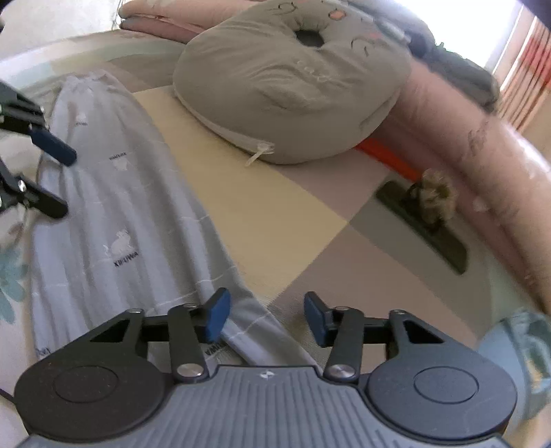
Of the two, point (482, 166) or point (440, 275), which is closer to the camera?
point (440, 275)

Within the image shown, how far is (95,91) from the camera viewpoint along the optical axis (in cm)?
26.8

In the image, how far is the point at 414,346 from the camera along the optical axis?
0.204ft

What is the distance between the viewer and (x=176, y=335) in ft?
0.248

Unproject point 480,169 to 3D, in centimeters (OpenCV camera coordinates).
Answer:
(34.1, -11.1, 29.6)

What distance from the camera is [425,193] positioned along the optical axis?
0.898 ft

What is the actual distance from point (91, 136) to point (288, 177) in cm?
22.0

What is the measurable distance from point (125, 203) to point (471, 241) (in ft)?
1.574

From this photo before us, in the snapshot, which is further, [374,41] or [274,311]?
[374,41]

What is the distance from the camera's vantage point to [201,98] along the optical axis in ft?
0.884

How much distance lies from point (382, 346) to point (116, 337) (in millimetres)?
167

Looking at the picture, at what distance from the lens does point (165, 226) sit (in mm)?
178

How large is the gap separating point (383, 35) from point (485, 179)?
27.4 cm

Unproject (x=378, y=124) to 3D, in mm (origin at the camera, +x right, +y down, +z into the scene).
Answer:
(144, -148, 289)

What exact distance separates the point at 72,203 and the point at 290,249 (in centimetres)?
18.1

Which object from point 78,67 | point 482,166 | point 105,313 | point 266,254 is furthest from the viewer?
point 78,67

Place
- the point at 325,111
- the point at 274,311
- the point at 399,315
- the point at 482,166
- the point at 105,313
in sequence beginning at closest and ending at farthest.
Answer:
the point at 399,315 < the point at 105,313 < the point at 274,311 < the point at 325,111 < the point at 482,166

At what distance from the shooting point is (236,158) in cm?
25.7

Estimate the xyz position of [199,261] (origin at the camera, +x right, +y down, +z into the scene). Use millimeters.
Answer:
(-46, 15, 168)

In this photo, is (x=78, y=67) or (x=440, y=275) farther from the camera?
(x=78, y=67)

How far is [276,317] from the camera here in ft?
0.519

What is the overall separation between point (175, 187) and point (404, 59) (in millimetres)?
335

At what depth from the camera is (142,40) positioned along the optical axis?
1.794 ft
